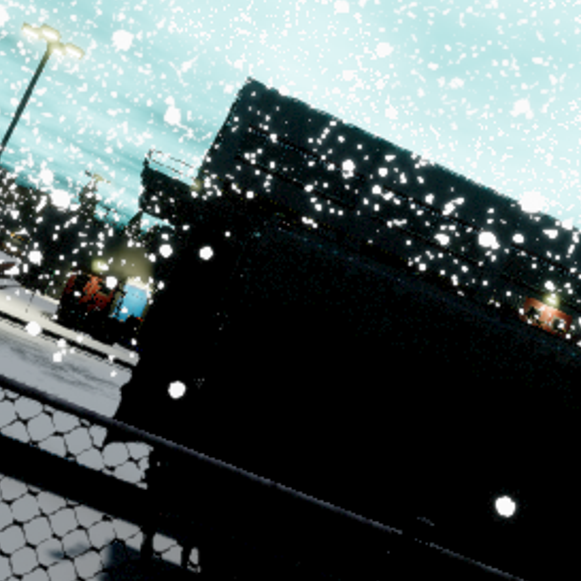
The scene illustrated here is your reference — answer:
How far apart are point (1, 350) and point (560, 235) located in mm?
32377

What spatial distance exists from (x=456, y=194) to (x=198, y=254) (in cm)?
3242

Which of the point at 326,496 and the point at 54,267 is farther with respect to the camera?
the point at 54,267

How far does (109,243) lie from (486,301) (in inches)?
883

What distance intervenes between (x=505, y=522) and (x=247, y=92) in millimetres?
31650

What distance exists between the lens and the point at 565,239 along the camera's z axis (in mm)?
39671

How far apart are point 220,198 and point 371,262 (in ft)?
85.9

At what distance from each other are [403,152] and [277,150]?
704cm

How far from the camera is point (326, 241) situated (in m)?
6.31

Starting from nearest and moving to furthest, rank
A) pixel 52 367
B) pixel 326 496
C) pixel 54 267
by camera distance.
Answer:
pixel 326 496, pixel 52 367, pixel 54 267

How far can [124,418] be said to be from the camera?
7.55 m

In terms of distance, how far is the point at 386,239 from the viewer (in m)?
37.3

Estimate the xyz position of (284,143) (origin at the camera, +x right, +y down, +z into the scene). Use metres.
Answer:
(-0.39, -8.00, 35.94)

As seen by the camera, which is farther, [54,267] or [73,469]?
[54,267]

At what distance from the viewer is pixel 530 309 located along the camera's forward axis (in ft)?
128

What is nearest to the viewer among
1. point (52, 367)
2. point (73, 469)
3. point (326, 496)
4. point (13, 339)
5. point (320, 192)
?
point (326, 496)

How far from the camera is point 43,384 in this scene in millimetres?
14866

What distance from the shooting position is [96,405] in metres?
15.1

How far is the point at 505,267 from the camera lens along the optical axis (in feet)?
128

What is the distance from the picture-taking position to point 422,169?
37.7m

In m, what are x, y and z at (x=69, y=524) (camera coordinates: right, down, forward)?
(-2.69, 2.77, 8.38)

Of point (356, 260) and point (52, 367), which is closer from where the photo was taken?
point (356, 260)

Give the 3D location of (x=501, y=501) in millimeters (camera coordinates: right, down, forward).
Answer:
(1193, 1179, 4157)
